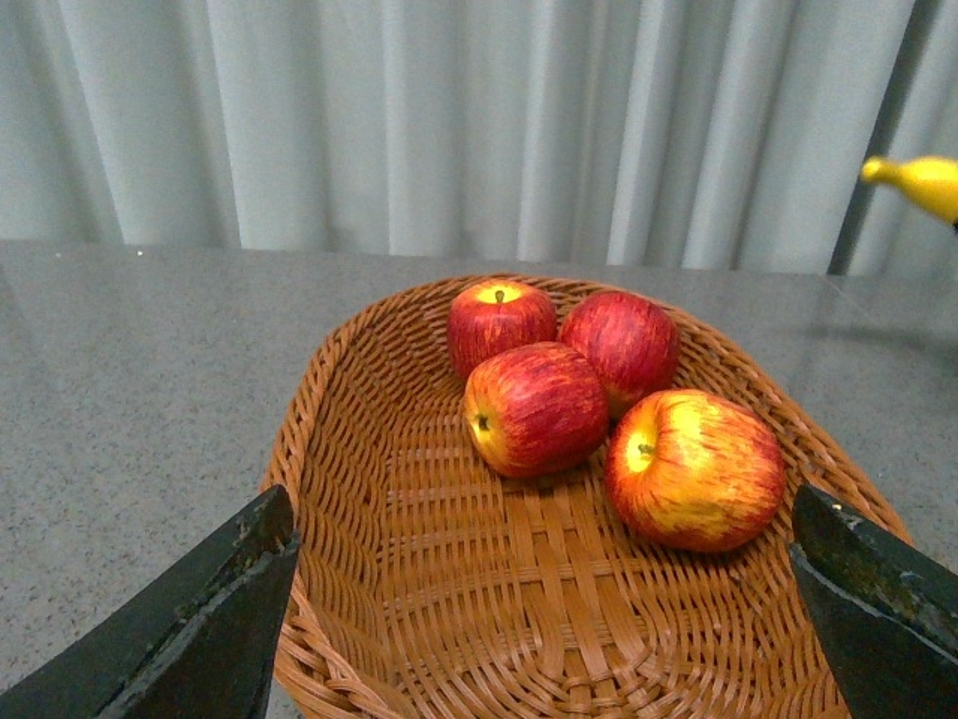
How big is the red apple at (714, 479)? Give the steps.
Real span ≈ 7.3 cm
Endpoints: (611, 438), (779, 506)
Span in the image = sqrt((779 - 611)^2 + (506 - 438)^2) = 181 px
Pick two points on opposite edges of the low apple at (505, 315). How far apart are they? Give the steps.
Real span ≈ 6.5 cm
Endpoints: (448, 340), (549, 296)
Span in the image = sqrt((549 - 448)^2 + (340 - 296)^2) = 110 px
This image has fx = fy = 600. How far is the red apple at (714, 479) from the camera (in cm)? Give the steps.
Distance = focal length * real span / span in the image = 600 * 7.3 / 181 = 24.2 cm
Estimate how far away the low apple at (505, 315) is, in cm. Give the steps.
Distance = focal length * real span / span in the image = 600 * 6.5 / 110 = 35.5 cm
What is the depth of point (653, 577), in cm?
25.7
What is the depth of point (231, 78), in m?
0.561
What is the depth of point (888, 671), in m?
0.079
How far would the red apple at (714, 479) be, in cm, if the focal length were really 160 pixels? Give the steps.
Distance = focal length * real span / span in the image = 160 * 7.3 / 181 = 6.5 cm
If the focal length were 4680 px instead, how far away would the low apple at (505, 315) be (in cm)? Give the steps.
Distance = focal length * real span / span in the image = 4680 * 6.5 / 110 = 276.5 cm
